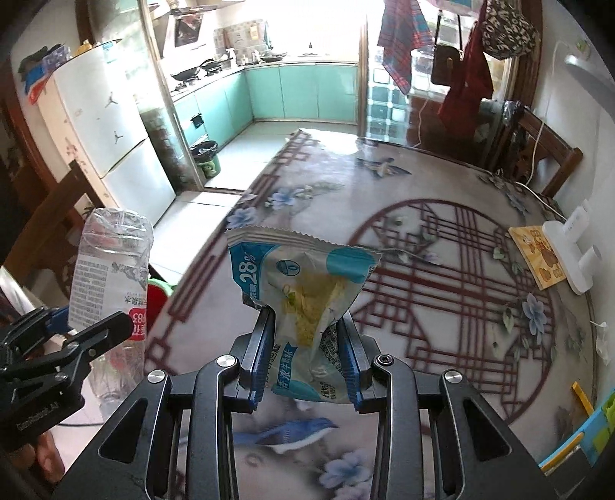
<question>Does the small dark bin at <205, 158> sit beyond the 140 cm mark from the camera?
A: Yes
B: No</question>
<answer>A</answer>
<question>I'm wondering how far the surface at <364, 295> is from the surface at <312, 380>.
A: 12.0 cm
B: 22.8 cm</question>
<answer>B</answer>
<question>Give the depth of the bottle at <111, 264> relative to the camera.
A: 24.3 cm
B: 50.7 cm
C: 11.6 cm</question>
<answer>C</answer>
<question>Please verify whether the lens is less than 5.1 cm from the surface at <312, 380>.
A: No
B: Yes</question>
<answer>A</answer>
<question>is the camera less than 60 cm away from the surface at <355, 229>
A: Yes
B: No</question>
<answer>A</answer>
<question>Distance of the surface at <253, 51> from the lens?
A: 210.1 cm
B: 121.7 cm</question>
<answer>A</answer>
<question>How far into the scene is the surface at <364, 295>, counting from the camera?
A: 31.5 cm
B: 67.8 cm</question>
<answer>A</answer>
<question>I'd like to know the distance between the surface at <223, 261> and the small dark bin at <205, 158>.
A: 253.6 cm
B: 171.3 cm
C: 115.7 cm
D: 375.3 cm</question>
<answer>B</answer>
